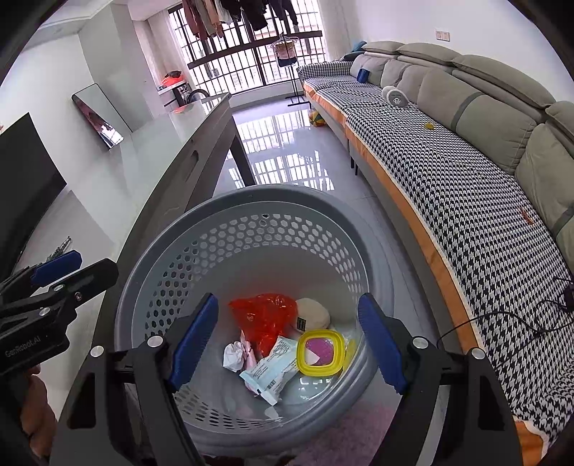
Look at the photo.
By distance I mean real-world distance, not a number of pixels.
Point <100, 245> and point <372, 200> sit about 122.7 cm from each other.
Point <100, 245> lies at roughly 21.4 cm from the camera.
The distance between the lens and point <344, 253> is 20.7 cm.
Between point <449, 223> and point <387, 329>, the greater distance from the camera belongs to point <449, 223>.
A string stretched from point <387, 329> to point <449, 223> would measure 53.2 cm.
In camera coordinates, point <169, 321> has a depth of 23.8 cm.
The estimated distance from point <156, 393> to point <169, 321> is 22.9 cm.
The distance between the lens and point <372, 200> is 117.1 cm.
